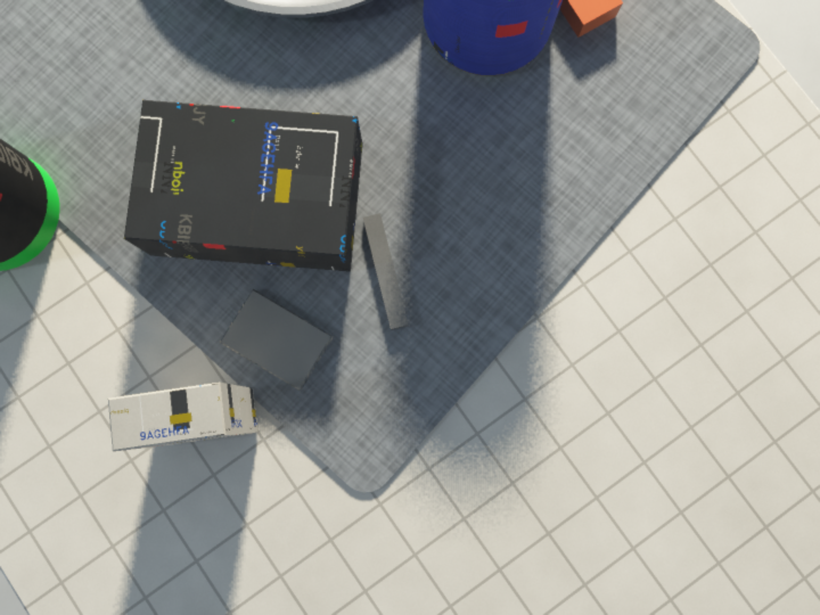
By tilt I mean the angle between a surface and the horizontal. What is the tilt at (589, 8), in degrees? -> about 0°
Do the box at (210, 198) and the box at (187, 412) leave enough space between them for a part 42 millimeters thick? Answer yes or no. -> yes
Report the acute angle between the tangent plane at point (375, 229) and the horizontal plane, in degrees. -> about 0°
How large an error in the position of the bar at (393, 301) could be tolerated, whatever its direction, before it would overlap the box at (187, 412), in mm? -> about 80 millimeters
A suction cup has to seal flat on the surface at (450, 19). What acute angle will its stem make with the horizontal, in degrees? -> about 0°
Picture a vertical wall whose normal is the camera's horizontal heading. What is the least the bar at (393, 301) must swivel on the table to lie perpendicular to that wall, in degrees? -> about 13°
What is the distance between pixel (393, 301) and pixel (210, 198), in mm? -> about 108 millimeters
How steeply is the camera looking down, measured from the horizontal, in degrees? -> about 82°
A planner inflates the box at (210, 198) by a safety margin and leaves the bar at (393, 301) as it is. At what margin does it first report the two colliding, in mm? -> about 4 millimeters
